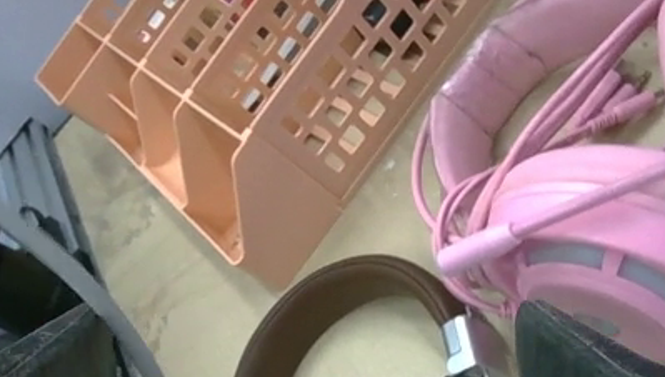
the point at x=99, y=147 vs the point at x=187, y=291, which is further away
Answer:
The point at x=99, y=147.
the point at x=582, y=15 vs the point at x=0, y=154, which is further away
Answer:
The point at x=0, y=154.
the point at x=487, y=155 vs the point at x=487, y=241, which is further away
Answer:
The point at x=487, y=155.
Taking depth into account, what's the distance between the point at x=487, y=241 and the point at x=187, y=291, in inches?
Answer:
Approx. 12.3 in.
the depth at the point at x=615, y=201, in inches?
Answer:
Approx. 9.1 in.
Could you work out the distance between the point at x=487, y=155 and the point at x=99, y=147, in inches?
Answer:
Approx. 17.2 in.
